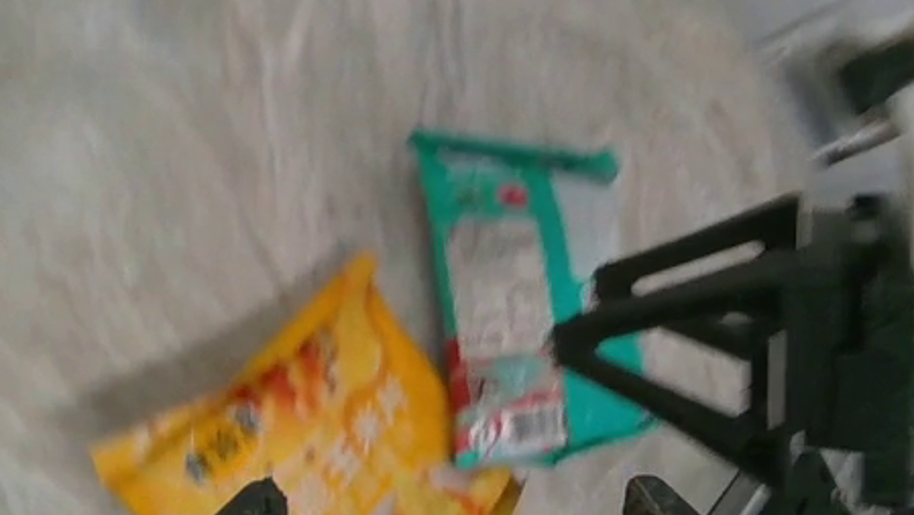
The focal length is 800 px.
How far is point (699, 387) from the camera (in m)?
0.466
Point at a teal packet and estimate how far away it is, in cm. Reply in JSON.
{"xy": [520, 212], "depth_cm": 36.7}
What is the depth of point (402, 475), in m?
0.321
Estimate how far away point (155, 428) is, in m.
0.257
